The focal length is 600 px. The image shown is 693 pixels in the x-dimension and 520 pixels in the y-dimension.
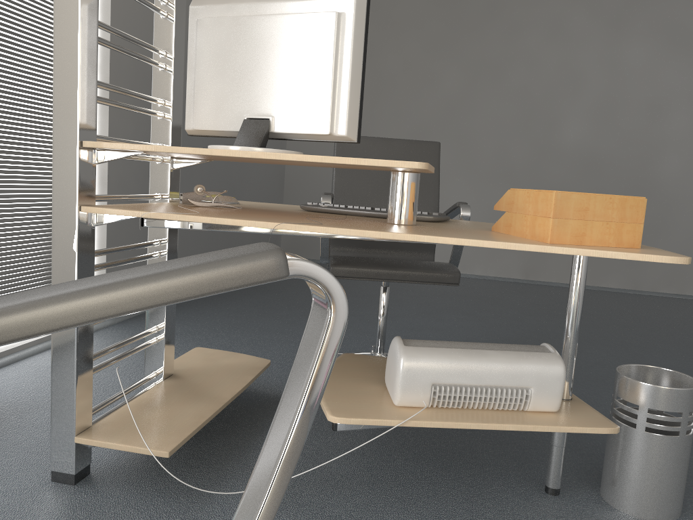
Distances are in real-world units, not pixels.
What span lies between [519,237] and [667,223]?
15.5ft

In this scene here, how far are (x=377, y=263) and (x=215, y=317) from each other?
1573 millimetres

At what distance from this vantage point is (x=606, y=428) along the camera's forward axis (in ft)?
4.85

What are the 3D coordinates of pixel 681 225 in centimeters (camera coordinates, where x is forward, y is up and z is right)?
(542, 31, 303)

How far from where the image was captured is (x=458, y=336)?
136 inches

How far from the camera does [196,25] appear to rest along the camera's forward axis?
160 cm

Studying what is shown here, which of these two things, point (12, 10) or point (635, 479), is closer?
point (635, 479)

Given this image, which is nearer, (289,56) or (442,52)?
(289,56)

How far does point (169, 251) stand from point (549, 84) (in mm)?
4576

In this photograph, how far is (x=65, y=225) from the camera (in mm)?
1486

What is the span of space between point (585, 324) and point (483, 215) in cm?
194

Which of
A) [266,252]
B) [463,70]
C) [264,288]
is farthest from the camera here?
[463,70]

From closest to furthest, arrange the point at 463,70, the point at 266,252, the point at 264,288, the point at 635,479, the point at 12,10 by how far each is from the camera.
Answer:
the point at 266,252 → the point at 635,479 → the point at 12,10 → the point at 264,288 → the point at 463,70

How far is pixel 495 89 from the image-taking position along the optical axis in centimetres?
559

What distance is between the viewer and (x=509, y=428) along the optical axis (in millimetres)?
1456

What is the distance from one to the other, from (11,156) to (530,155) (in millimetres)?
4429

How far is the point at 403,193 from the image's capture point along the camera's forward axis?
1.58 meters

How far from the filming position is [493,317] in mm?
4030

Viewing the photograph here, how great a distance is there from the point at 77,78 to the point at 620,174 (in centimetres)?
513

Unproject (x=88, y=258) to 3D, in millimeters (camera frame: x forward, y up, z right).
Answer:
(1533, 3, -660)

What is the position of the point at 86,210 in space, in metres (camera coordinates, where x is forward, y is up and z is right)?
(1.47, 0.12, -0.63)

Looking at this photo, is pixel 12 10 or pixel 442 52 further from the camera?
pixel 442 52

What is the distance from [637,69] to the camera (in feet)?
17.5
